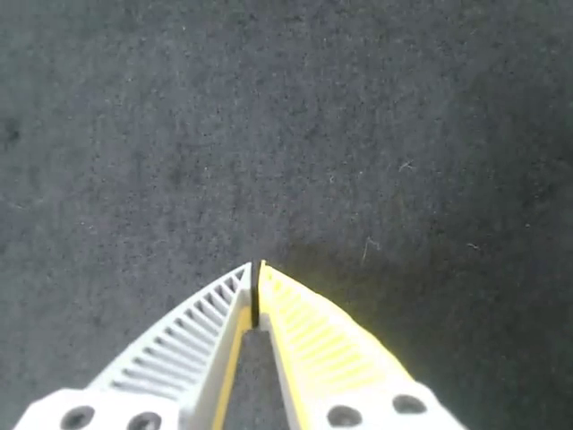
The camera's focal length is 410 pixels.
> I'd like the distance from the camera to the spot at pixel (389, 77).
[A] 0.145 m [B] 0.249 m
[A] 0.145 m
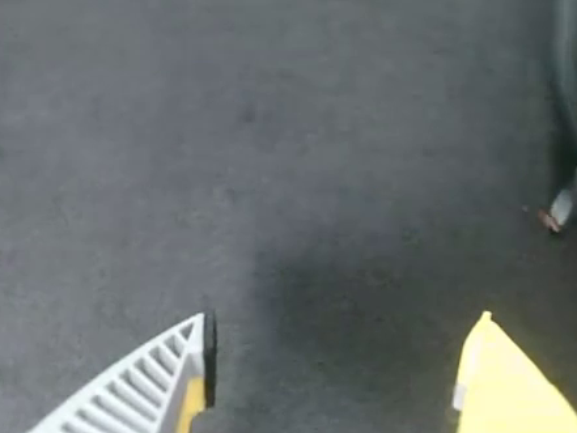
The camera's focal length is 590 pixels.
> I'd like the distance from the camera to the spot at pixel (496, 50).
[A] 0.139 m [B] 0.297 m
[A] 0.139 m
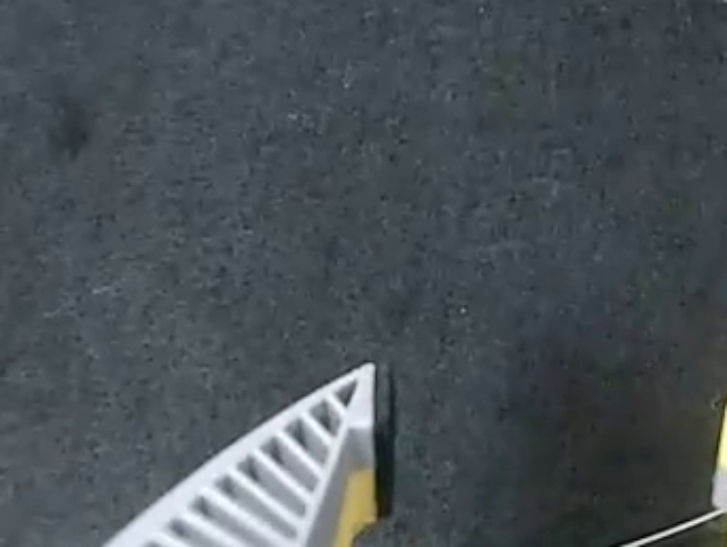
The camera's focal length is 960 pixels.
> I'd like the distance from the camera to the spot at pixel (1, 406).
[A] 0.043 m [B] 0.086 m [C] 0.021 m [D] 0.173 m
[D] 0.173 m
